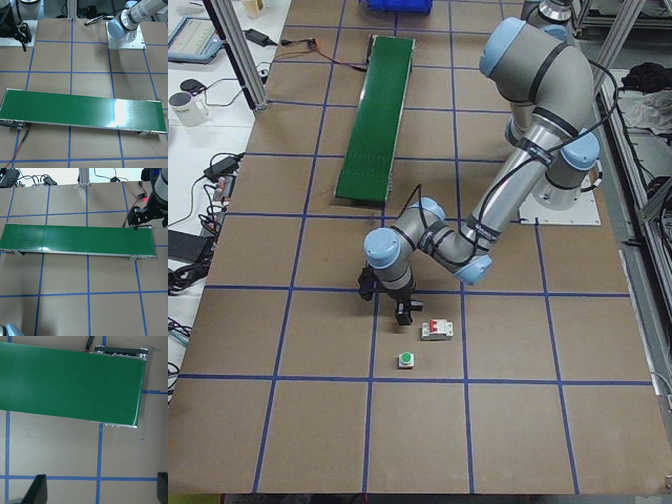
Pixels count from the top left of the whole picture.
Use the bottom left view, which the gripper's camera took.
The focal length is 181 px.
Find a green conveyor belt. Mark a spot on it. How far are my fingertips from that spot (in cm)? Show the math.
Where the fingertips would meet: at (100, 476), depth ≈ 16.0 cm
Green conveyor belt: at (51, 382), depth ≈ 40.7 cm
Ahead = object depth - fingertip depth = 40.7 - 16.0 = 24.7 cm
Right of the fingertips ≈ -9.4 cm
Down from the fingertips ≈ -11.9 cm
Straight-line distance = √(ahead² + right² + down²) = √(24.7² + (-9.4)² + (-11.9)²) = 29.0 cm
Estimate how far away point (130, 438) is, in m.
0.49
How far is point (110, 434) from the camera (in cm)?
49.0
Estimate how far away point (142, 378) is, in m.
0.41
